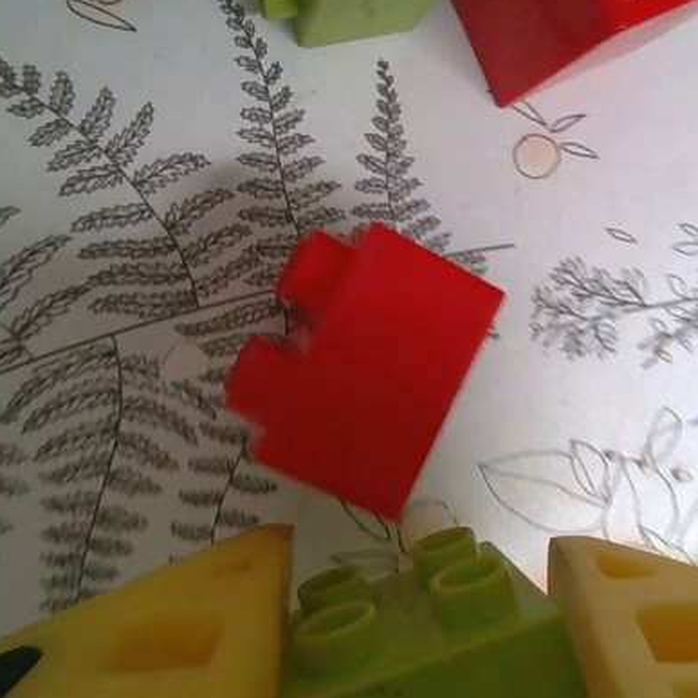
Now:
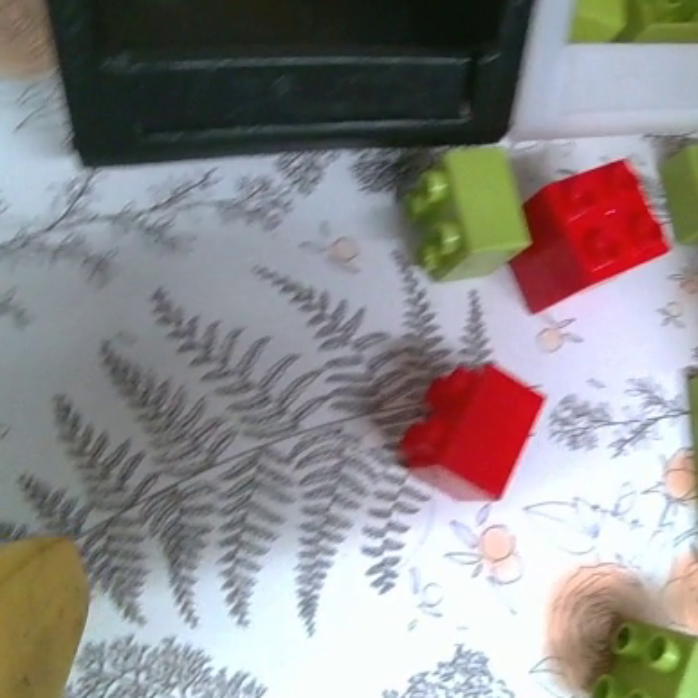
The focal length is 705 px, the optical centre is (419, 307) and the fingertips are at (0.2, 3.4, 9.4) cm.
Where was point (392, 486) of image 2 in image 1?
[223, 447]
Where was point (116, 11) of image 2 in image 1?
out of view
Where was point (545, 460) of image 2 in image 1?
[522, 380]
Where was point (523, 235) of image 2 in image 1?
out of view
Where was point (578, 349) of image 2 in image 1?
[588, 171]
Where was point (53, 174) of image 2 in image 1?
out of view
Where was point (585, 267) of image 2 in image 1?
out of view
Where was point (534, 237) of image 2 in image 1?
out of view
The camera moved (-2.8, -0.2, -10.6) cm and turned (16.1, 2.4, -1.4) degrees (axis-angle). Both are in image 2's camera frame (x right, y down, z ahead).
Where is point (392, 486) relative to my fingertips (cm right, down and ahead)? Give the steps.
Match in image 1: (223, 447)
Lens distortion: small
Corrected for the turn = (223, 447) rotated by (-16.1, -2.4, 1.4) degrees = (162, 669)
Parallax in x = 162 - 392 = -230 px
Pixels from centre = 162 - 419 = -257 px
Depth = (focal length * move right - pixels from centre * move ahead) / parallax = (705 * (-2.8) - (-257) * (-10.6)) / (-230) = (-1974 - 2724.2) / (-230) = -4698.2 / (-230) = 20.4 cm
Right of the camera = (x - centre x) * depth / focal length = (392 - 419) * 20.4 / 705 = -0.8 cm
Down from the camera = (y - centre y) * depth / focal length = (486 - 307) * 20.4 / 705 = 5.2 cm
From the fingertips = (right, down, depth) - fingertips = (-0.8, 5.2, 20.4) - (0.2, 3.4, 9.4) = (-1.0, 1.8, 11.0) cm
Would the fingertips close on that exact spot? no
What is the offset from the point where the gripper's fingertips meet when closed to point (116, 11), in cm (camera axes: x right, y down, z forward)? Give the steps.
Match in image 1: out of view, so can't triangulate
Depth ~ 21.0 cm
Right of the camera = (x - centre x) * depth / focal length = (116 - 419) * 21.0 / 705 = -9.0 cm
Down from the camera = (y - centre y) * depth / focal length = (11 - 307) * 21.0 / 705 = -8.8 cm
From the fingertips = (right, down, depth) - fingertips = (-9.0, -8.8, 21.0) - (0.2, 3.4, 9.4) = (-9.2, -12.2, 11.6) cm
Would the fingertips close on that exact spot? no
